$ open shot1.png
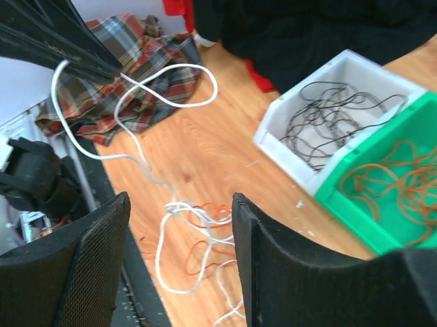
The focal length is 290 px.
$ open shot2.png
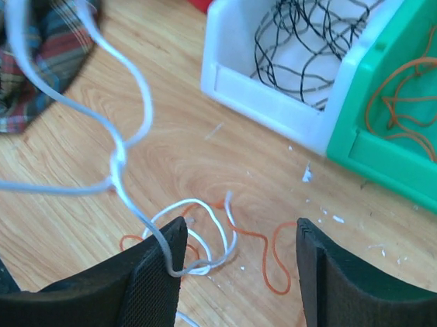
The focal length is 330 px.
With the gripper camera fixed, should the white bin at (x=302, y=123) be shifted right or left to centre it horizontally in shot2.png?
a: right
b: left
b
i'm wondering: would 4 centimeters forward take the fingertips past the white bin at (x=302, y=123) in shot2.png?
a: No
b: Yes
a
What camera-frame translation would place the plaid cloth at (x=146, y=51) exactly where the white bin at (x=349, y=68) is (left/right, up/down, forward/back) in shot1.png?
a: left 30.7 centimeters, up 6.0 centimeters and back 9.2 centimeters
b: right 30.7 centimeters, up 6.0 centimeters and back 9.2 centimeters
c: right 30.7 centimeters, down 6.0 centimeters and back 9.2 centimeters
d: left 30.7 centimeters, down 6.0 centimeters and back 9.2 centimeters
c
